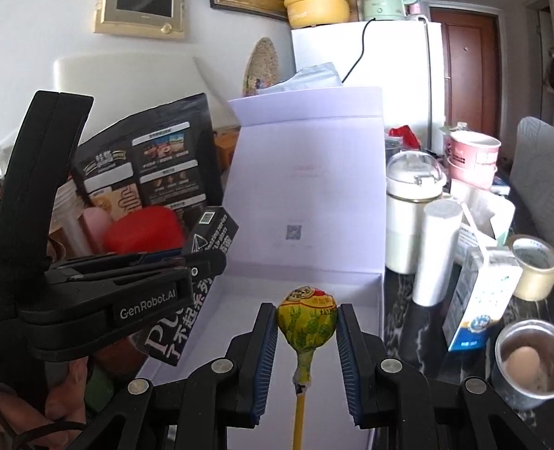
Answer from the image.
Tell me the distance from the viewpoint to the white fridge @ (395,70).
29.5 inches
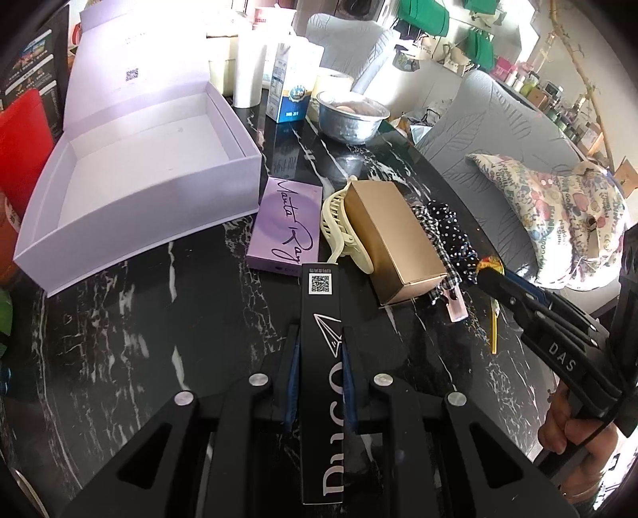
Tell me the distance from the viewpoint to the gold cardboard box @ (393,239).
6.7 inches
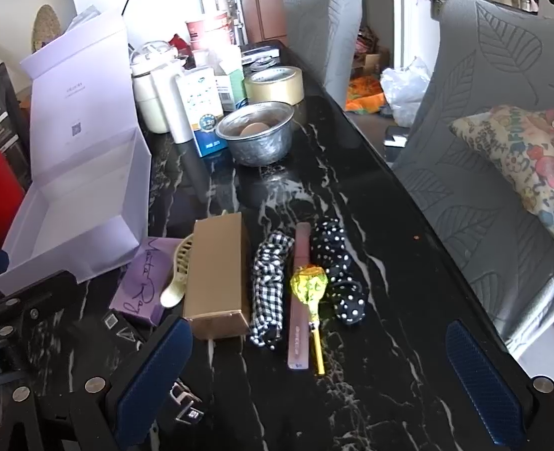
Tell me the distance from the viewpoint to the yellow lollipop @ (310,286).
8.3 inches
